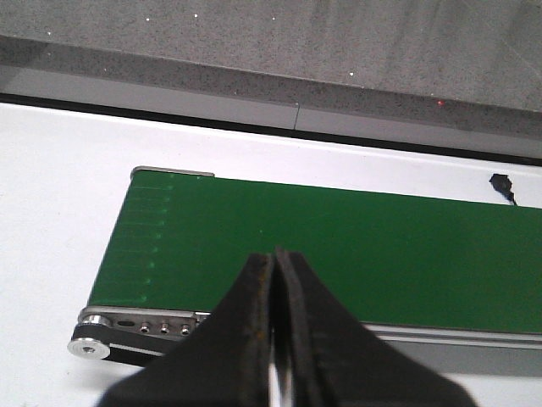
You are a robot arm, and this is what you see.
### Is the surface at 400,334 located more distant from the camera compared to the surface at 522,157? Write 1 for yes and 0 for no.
0

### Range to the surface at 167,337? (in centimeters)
30.7 centimeters.

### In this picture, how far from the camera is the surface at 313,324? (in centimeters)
7.4 centimeters.

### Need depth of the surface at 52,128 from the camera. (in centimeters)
54.6 centimeters.

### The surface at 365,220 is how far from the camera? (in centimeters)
40.7 centimeters.

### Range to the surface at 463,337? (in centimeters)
33.7 centimeters.

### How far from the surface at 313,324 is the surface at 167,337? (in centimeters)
26.2 centimeters.

